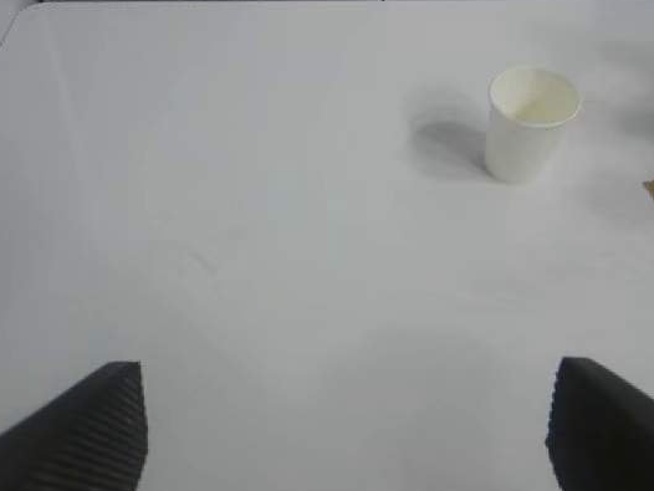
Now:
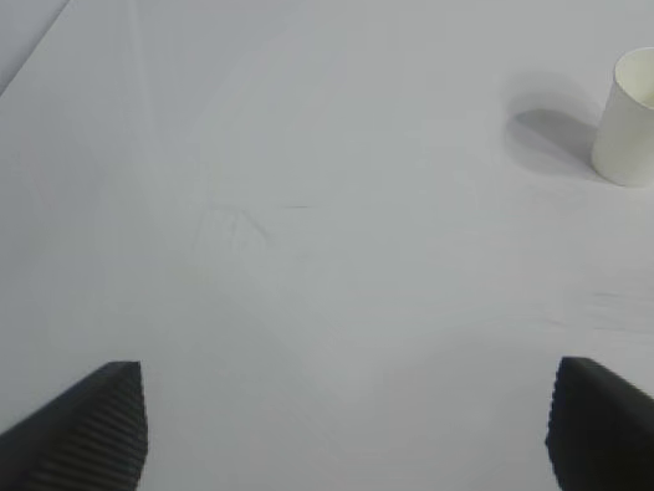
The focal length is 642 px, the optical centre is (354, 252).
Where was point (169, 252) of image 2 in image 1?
[118, 291]
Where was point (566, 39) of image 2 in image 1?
[456, 51]
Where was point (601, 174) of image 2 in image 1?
[493, 176]
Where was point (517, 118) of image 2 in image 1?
[418, 130]
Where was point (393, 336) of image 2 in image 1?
[325, 342]
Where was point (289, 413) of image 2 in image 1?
[241, 421]
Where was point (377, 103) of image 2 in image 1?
[292, 130]
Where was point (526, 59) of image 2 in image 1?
[422, 74]
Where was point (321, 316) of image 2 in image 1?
[261, 332]
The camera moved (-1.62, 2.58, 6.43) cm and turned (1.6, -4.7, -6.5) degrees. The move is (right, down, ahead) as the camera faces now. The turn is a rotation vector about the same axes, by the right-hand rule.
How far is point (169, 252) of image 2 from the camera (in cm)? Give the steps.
Same point in image 1: (118, 291)
Lens distortion: small
Without the rotation = (118, 291) rotated by (-1.6, 4.7, 6.5) degrees = (172, 284)
Parallax in y = 284 - 252 = 32 px
Pixels from centre = 284 - 252 = 32 px
Depth = (focal length * move down - pixels from centre * move ahead) / parallax = (642 * 2.58 - 32 * 6.43) / 32 = (1656.36 - 205.76) / 32 = 1450.6 / 32 = 45.3 cm
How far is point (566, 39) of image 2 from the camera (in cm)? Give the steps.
Same point in image 1: (456, 51)
Lens distortion: small
Without the rotation = (456, 51) rotated by (-1.6, 4.7, 6.5) degrees = (531, 83)
Parallax in y = 83 - 39 = 44 px
Pixels from centre = 83 - 252 = -169 px
Depth = (focal length * move down - pixels from centre * move ahead) / parallax = (642 * 2.58 - (-169) * 6.43) / 44 = (1656.36 - (-1086.67)) / 44 = 2743.03 / 44 = 62.3 cm
